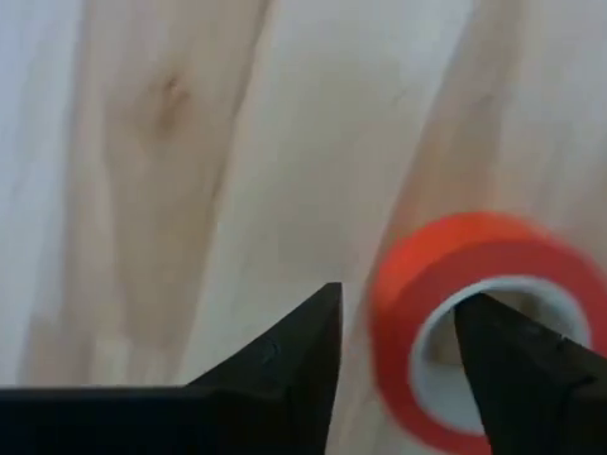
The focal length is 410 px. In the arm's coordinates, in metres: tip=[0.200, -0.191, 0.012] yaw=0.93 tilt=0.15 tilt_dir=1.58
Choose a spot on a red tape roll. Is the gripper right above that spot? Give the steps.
Red tape roll: at (501, 248)
Spot straight below the gripper: (400, 303)
Gap right in the image ≈ 0.024 m
Gap up in the image ≈ 0.017 m
Image right, in the arm's axes = (cos(yaw), sin(yaw)) = (cos(0.93), sin(0.93)) = (0.598, 0.802)
Image up, in the arm's axes = (-sin(yaw), cos(yaw)) = (-0.802, 0.598)
Move = gap right · image right + gap up · image up = 0.024 · (0.598, 0.802) + 0.017 · (-0.802, 0.598) = (0.001, 0.029) m
Target = tip + move = (0.200, -0.191) + (0.001, 0.029) = (0.201, -0.162) m
Length of the move = √(0.001² + 0.029²) = 0.029 m
Lined up (within 0.02 m)? 0.029 ≥ 0.02, so no
